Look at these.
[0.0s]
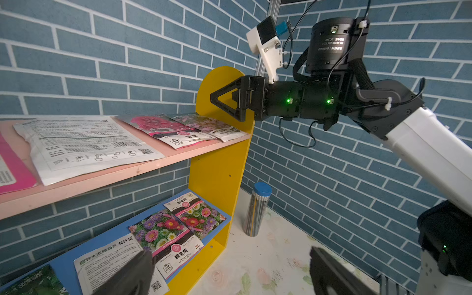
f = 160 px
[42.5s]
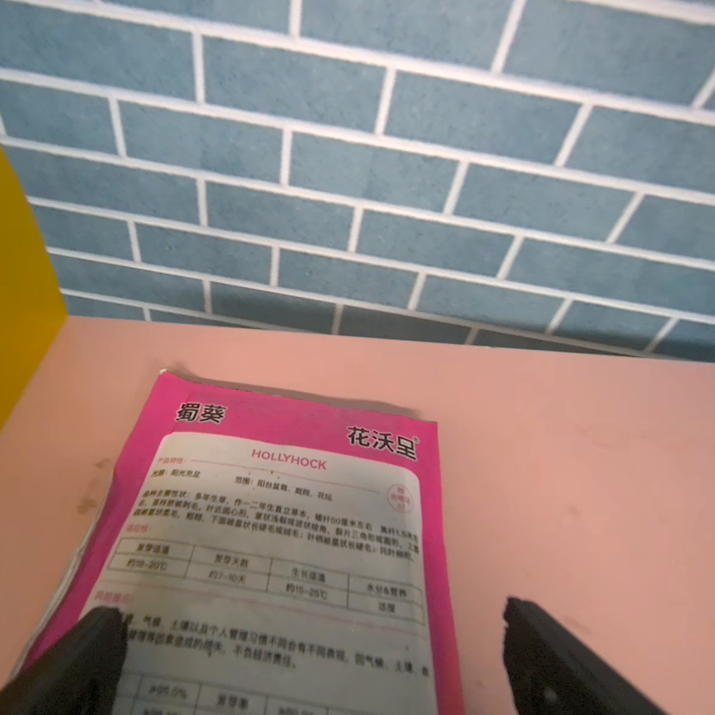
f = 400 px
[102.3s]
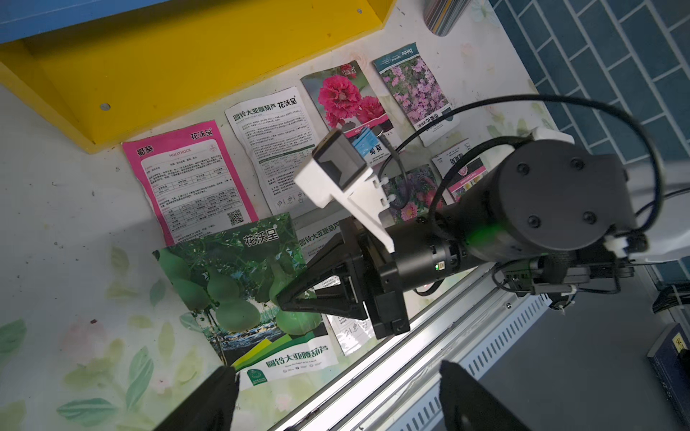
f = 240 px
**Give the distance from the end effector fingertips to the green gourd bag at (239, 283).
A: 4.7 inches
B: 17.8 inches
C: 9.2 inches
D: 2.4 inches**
A

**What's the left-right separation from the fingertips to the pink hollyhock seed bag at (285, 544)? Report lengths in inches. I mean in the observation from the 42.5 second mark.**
left by 0.3 inches

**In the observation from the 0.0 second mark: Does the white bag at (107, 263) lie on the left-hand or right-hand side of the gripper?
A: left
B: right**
A

